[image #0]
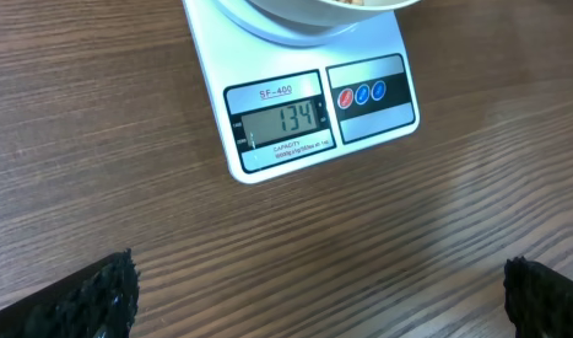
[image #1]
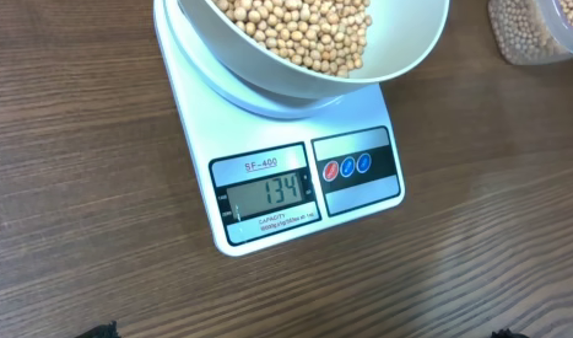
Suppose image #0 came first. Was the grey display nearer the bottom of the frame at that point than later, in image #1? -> No
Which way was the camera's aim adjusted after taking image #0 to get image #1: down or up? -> Up
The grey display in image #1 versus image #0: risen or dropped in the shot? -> Dropped
